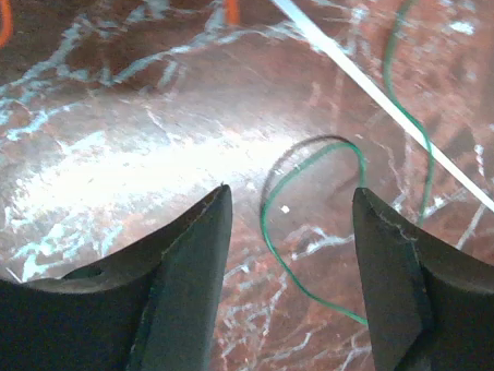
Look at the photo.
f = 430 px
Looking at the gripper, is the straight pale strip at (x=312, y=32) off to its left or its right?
Right
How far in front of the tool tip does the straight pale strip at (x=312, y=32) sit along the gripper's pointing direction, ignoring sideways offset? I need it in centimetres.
About 7.5 cm
